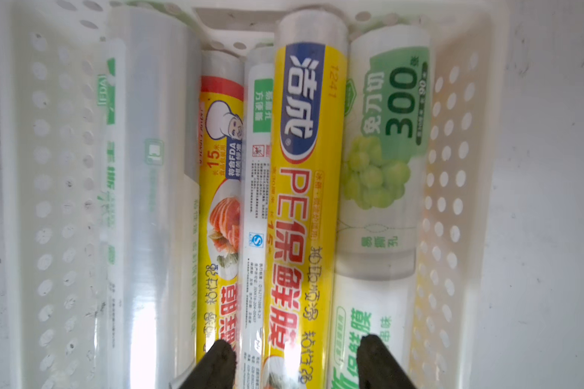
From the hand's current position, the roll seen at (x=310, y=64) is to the right.
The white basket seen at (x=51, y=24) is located 0.21 metres from the end effector's fingertips.
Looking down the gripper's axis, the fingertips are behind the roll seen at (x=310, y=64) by 0.09 metres.
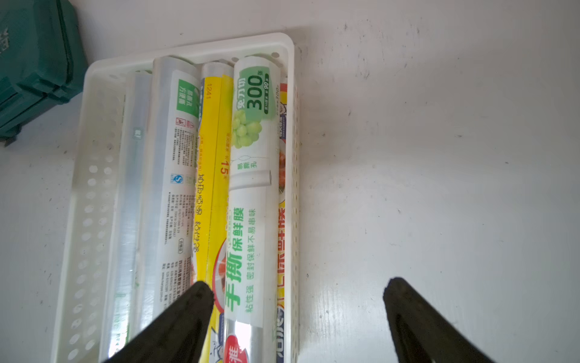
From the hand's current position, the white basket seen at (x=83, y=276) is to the left.
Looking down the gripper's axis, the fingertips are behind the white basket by 0.10 metres.
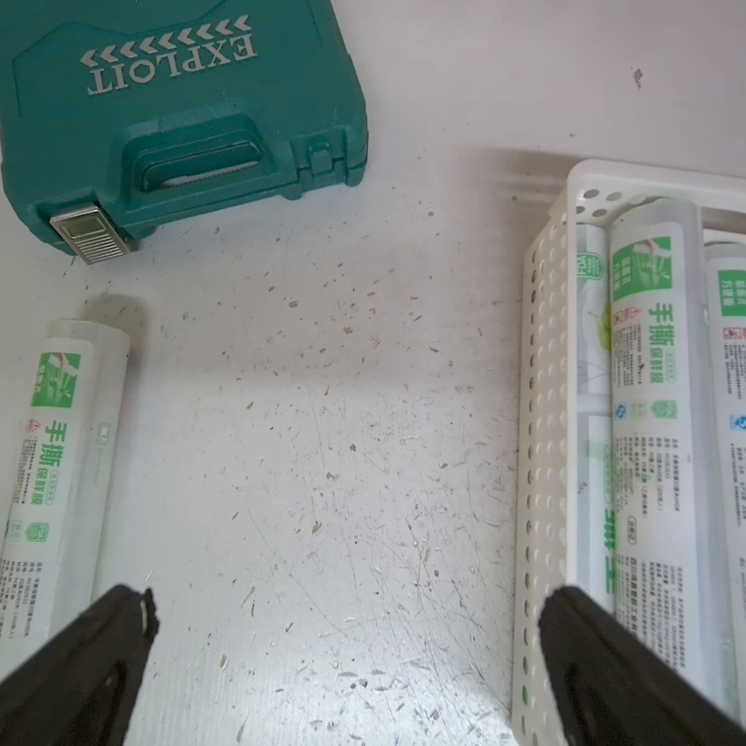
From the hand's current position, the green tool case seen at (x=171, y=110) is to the left.
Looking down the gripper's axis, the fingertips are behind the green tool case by 0.26 metres.
